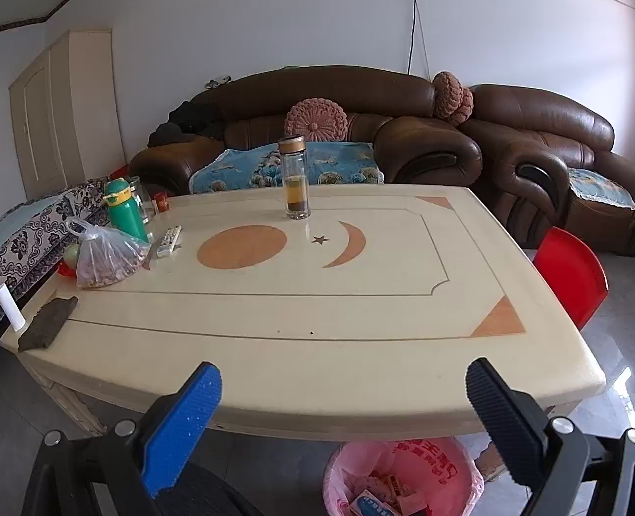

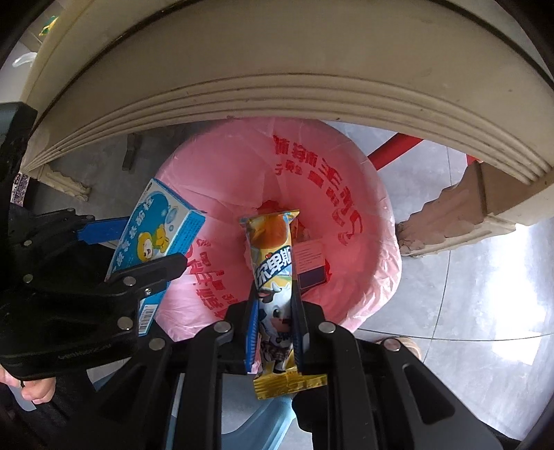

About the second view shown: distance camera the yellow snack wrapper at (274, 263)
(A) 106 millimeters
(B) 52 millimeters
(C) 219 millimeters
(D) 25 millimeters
(A) 106 millimeters
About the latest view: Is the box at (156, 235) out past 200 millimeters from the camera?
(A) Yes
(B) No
(B) No
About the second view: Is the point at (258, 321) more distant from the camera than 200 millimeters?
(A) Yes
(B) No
(B) No
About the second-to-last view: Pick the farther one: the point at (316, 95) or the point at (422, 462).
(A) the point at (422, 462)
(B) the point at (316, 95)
(B) the point at (316, 95)
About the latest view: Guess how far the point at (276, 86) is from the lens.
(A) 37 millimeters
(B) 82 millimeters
(B) 82 millimeters
